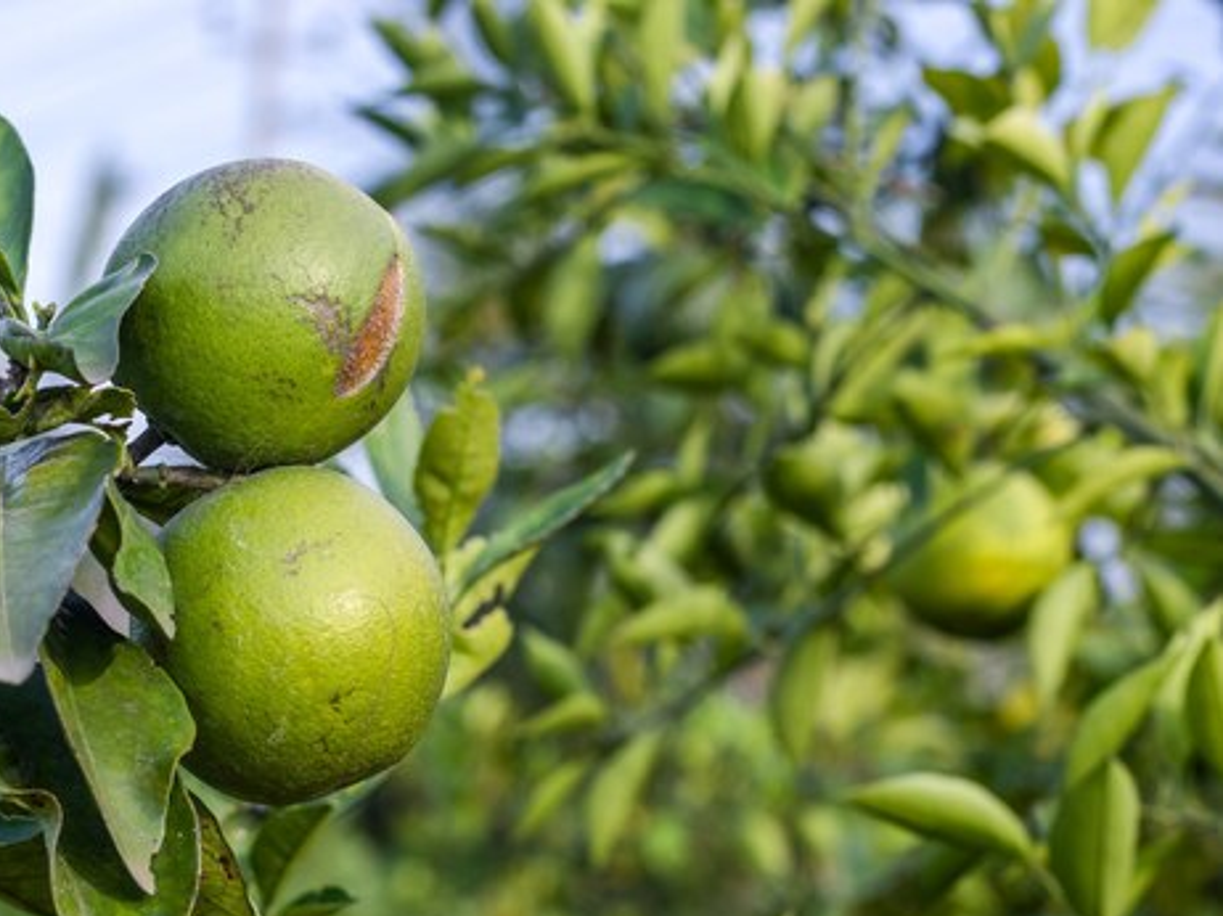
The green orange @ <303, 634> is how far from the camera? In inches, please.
23.8 inches.

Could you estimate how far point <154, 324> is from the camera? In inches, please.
24.7 inches.

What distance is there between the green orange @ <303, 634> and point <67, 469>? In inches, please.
2.6 inches.

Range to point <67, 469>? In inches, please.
22.2 inches.

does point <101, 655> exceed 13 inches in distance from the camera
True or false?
True.

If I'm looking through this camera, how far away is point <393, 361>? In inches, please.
25.1 inches.

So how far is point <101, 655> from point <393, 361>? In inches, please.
3.8 inches.

